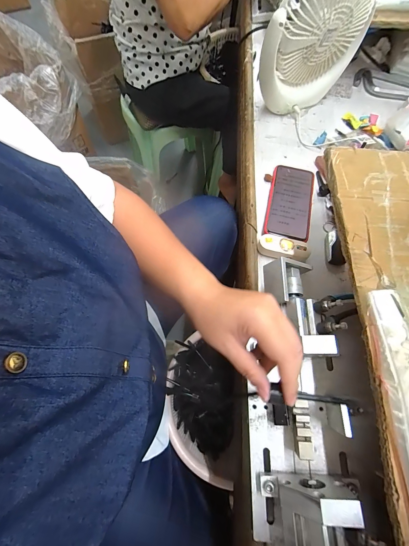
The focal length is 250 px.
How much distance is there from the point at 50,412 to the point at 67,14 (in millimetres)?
1651

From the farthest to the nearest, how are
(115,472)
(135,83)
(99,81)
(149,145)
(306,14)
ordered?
(99,81), (149,145), (135,83), (306,14), (115,472)

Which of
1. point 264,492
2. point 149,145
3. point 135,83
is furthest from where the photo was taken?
point 149,145

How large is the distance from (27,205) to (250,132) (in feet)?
1.522

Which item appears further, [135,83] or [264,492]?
[135,83]

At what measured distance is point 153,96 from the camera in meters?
0.826

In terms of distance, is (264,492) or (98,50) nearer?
(264,492)

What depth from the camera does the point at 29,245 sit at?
19.8cm

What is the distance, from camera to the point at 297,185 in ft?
1.579

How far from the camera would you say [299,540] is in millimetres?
233

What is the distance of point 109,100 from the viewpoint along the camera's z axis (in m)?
1.248

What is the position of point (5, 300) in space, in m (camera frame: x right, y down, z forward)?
(-0.143, 0.021, 0.182)

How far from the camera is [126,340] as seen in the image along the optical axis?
0.248 m

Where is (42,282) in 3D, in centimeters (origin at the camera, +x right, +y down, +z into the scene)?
(-13.1, 0.9, 20.5)

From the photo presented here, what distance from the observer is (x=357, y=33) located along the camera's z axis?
470 millimetres

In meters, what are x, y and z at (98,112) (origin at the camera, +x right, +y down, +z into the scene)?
(-0.524, -0.787, 1.305)

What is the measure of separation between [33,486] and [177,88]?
95.3 centimetres

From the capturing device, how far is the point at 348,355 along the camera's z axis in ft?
1.069

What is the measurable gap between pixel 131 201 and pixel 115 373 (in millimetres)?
229

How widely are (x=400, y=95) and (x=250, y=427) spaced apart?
0.762 m

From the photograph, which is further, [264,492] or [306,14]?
[306,14]

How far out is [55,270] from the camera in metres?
0.212

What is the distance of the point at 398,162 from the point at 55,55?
4.097 feet
